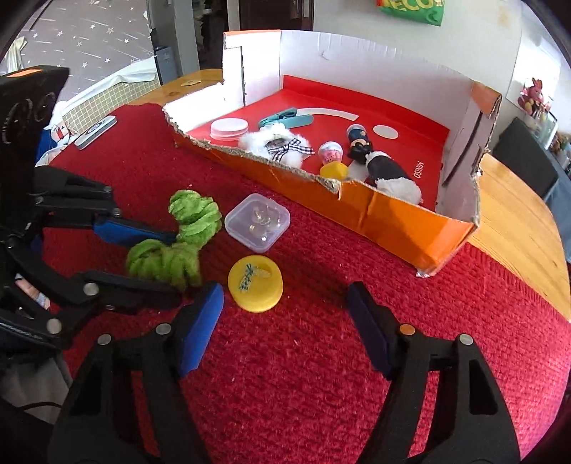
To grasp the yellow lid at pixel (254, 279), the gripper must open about 1 inch.
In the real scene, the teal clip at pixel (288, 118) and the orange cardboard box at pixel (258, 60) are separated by 4 inches, point to point.
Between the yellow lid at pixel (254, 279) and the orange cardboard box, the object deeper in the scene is the orange cardboard box.
